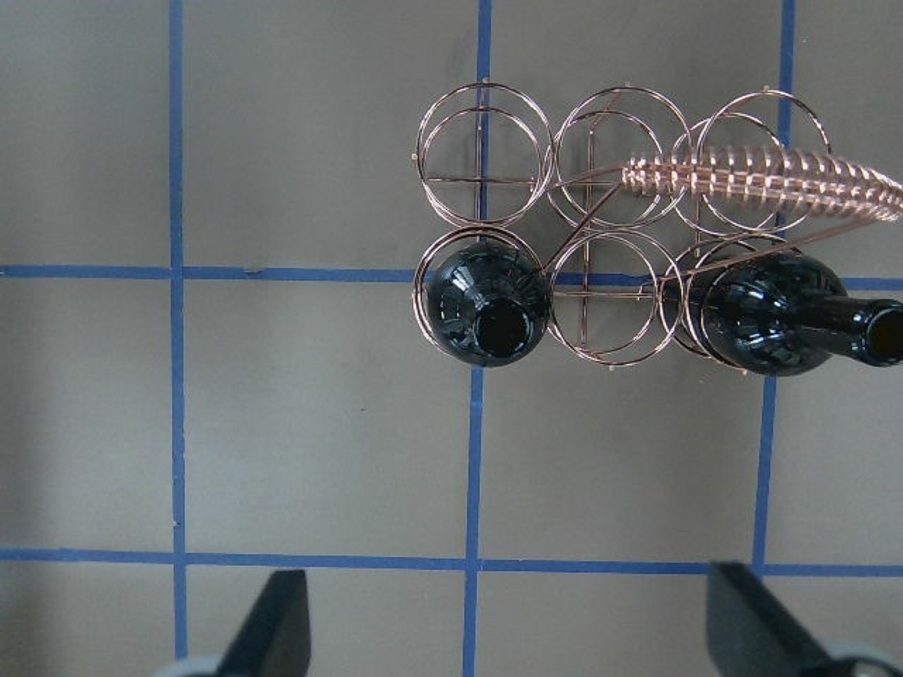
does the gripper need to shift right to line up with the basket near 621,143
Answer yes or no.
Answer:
Yes.
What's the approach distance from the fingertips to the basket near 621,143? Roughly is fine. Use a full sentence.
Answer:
The gripper's remaining advance to be level with the basket near 621,143 is 38 centimeters.
